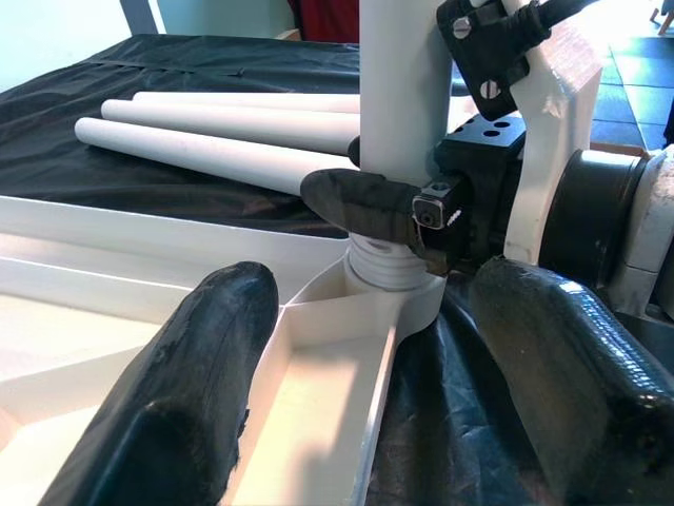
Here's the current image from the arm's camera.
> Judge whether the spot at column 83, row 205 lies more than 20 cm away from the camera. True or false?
True
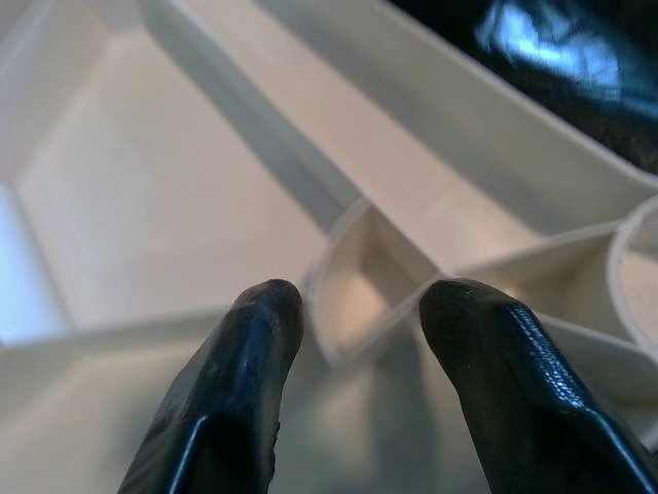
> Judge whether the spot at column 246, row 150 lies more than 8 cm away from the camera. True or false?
True
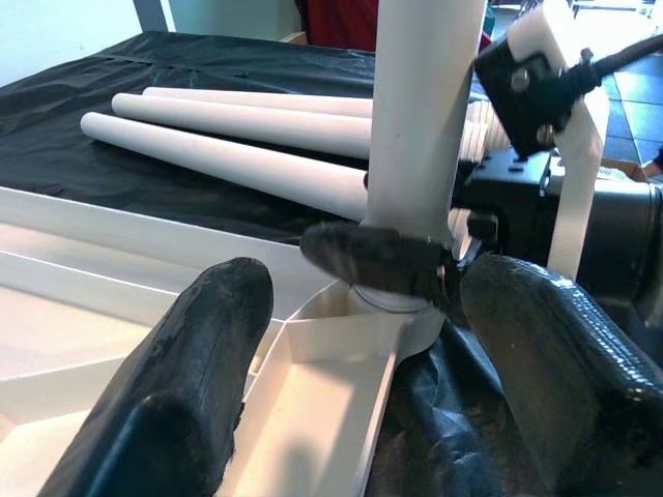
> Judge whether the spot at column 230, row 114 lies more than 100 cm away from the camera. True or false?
False
